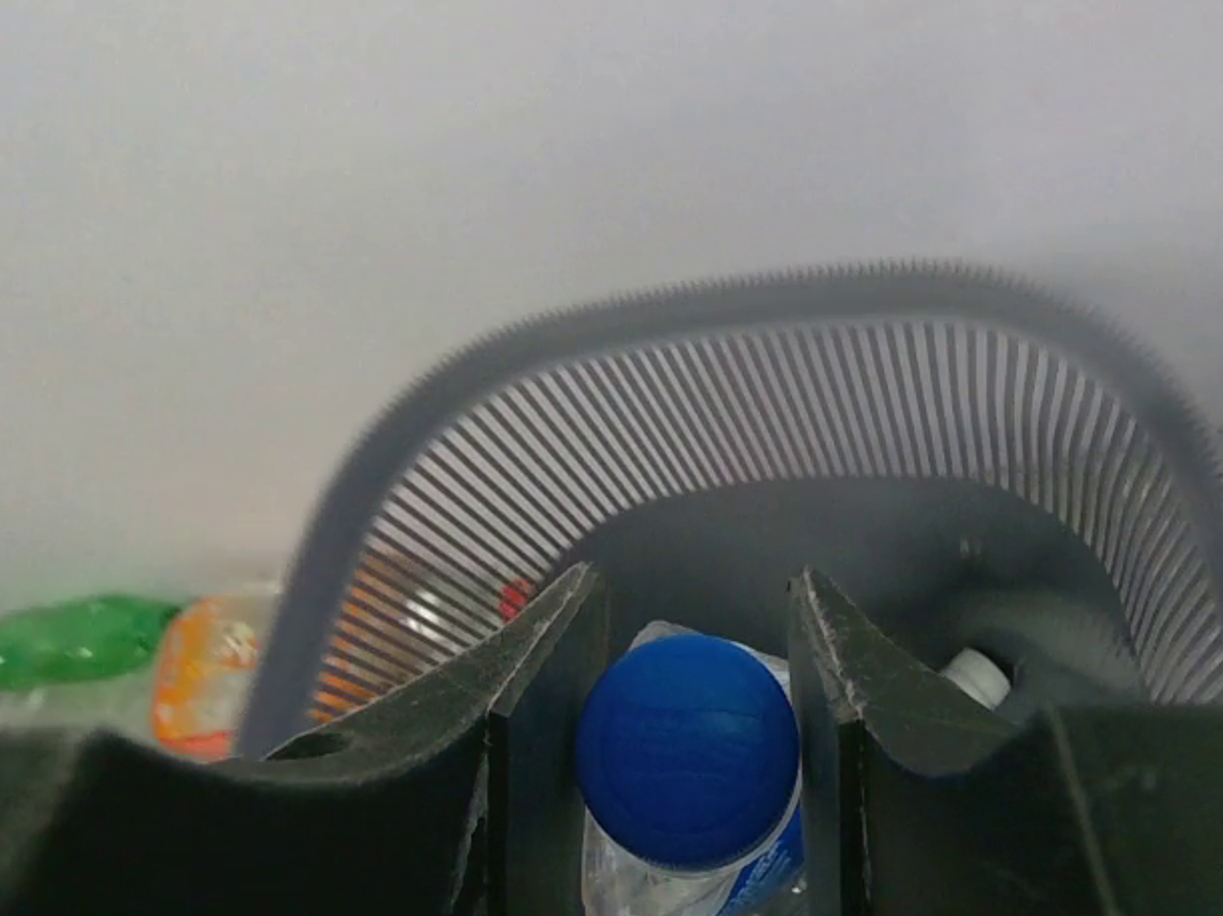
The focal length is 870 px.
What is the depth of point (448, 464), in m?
0.285
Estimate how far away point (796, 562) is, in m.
0.372
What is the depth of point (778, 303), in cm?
26.3
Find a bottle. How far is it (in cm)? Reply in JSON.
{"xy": [686, 722], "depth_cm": 10.6}
